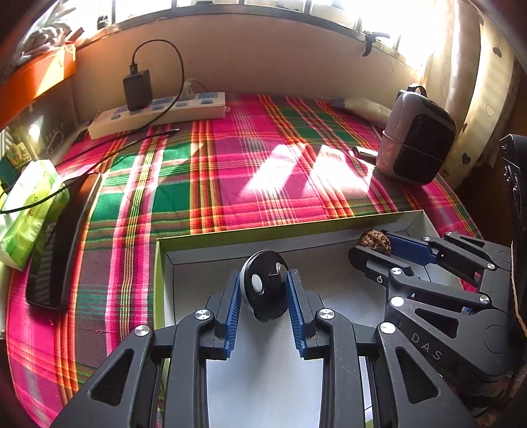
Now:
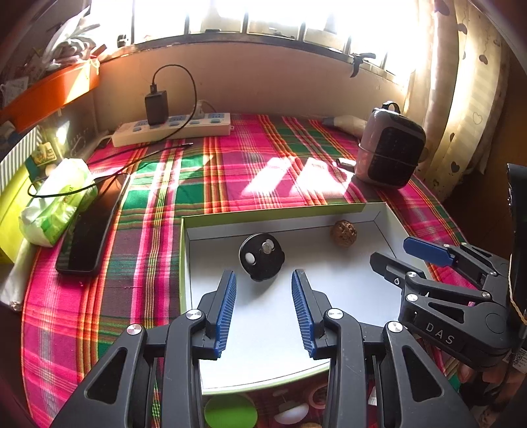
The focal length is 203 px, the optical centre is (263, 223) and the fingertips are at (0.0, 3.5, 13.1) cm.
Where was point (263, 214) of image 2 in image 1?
[268, 232]
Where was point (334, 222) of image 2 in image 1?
[361, 234]
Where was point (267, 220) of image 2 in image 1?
[275, 239]
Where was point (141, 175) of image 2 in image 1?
[115, 173]
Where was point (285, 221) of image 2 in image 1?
[298, 238]
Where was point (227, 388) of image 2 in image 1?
out of view
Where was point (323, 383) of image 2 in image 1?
out of view
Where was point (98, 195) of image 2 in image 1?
[70, 200]
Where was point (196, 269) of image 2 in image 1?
[183, 303]
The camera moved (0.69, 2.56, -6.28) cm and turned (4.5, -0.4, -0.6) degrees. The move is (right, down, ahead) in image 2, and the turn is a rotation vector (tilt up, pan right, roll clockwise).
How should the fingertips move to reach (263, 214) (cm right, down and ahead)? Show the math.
Same point in image 1: (268, 232)
Lens distortion: small
Corrected for the turn = (268, 232) rotated by (-4.5, 0.4, 0.6) degrees = (269, 248)
Shift in y = 248 − 214 = 34 px
Pixels from centre = 248 − 223 = 25 px
Depth = (focal length × move down − pixels from centre × move ahead) / shift = (203 × 2.56 − 25 × (-6.28)) / 34 = (519.68 − (-157)) / 34 = 676.68 / 34 = 19.9 cm
Right of the camera = (x − centre x) × depth / focal length = (263 − 263) × 19.9 / 203 = 0.0 cm
Down from the camera = (y − centre y) × depth / focal length = (214 − 223) × 19.9 / 203 = -0.9 cm
Offset = (right, down, depth) − fingertips = (0.0, -0.9, 19.9) − (0.0, 3.5, 13.1) = (0.0, -4.4, 6.8) cm
If I closed now, would that point be between the fingertips? no
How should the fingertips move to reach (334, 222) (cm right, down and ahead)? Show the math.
Same point in image 1: (361, 234)
Lens distortion: too large to triangulate
Estimated depth ≈ 23.3 cm
Right of the camera ≈ 8.5 cm
Down from the camera ≈ -0.2 cm
Offset = (right, down, depth) − fingertips = (8.5, -0.2, 23.3) − (0.0, 3.5, 13.1) = (8.5, -3.7, 10.2) cm
If I closed now, would that point be between the fingertips? no
